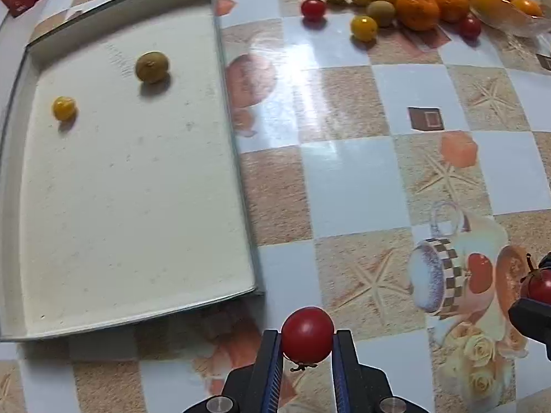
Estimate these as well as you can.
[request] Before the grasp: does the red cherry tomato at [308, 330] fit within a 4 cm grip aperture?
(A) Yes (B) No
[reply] (A) Yes
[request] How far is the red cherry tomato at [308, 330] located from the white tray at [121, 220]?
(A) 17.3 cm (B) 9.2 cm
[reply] (A) 17.3 cm
